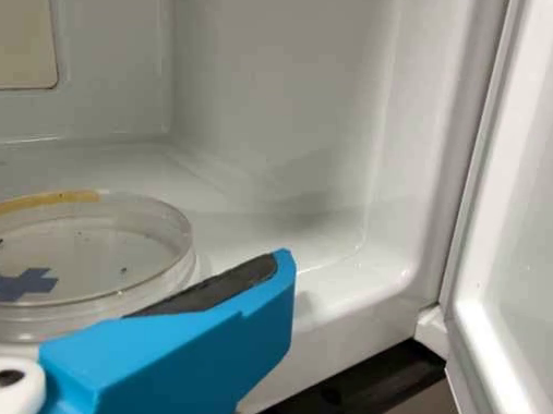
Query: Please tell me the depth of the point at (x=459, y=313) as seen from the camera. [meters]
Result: 0.179 m
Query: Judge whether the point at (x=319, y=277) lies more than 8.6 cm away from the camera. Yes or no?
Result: yes
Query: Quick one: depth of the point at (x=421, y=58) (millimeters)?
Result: 189 mm
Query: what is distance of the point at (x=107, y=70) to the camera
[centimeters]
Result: 36.1 cm
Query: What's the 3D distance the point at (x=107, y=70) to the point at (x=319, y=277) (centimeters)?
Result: 24.4 cm
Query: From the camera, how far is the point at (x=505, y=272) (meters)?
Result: 0.172 m
